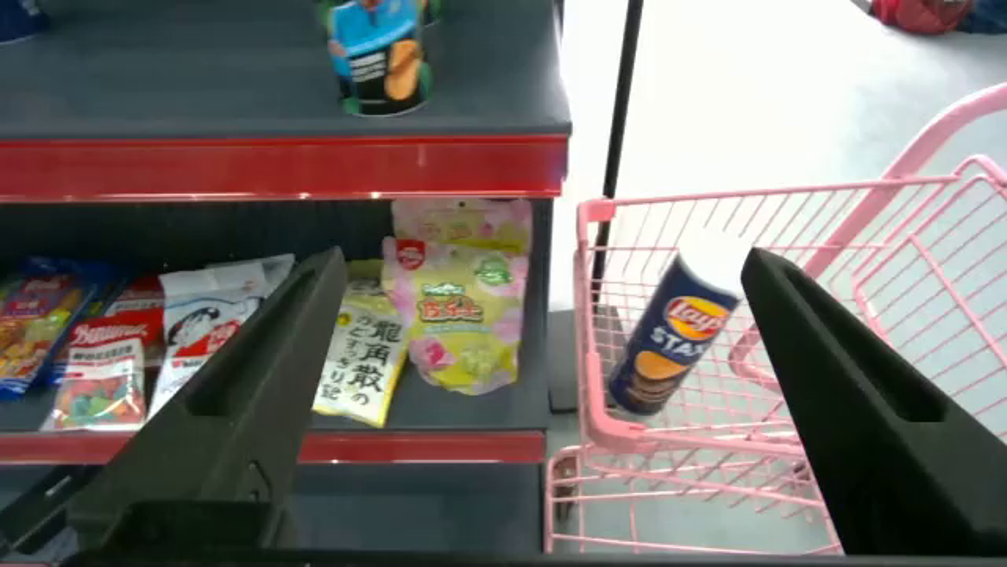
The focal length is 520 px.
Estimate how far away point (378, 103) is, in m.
0.334
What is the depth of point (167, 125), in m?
0.342
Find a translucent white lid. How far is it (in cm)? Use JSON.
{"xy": [715, 251], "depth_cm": 41.8}
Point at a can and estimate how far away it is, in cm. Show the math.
Position in the image: (697, 293)
Edge pixels: (647, 305), (712, 341)
Size in pixels = √((712 − 647)² + (341 − 305)²) = 74 px
True size ≈ 6.2 cm
Depth = focal length × true size ÷ size in pixels = 520 × 6.2 ÷ 74 = 43.6 cm
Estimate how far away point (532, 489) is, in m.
0.982
